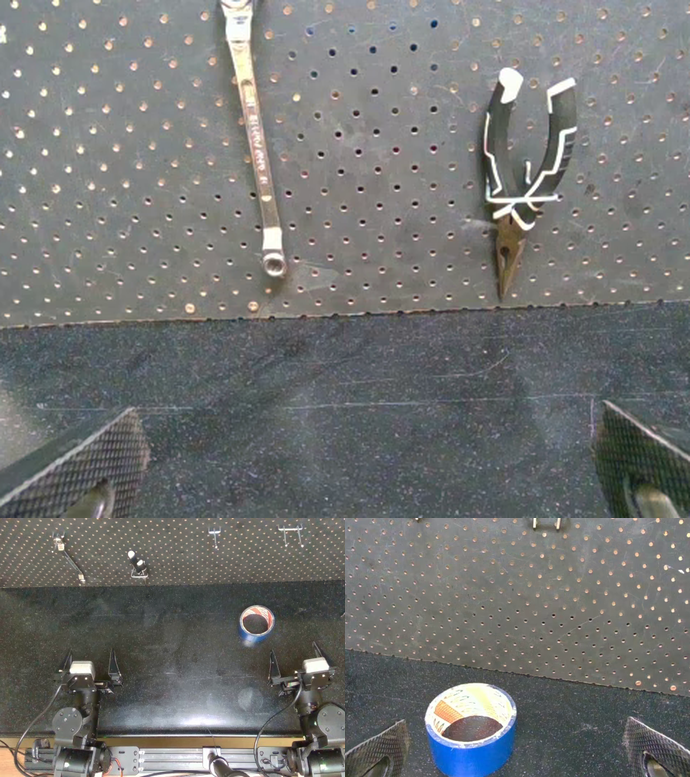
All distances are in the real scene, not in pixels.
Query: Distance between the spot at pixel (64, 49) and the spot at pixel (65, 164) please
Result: 77mm
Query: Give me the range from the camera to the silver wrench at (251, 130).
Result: 304mm
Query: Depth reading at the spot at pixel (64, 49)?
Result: 303mm
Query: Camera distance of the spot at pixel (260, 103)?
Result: 313mm
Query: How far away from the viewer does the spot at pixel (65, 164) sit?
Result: 336mm
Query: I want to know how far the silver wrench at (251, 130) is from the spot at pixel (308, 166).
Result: 47mm
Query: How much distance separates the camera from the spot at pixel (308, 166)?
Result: 330mm
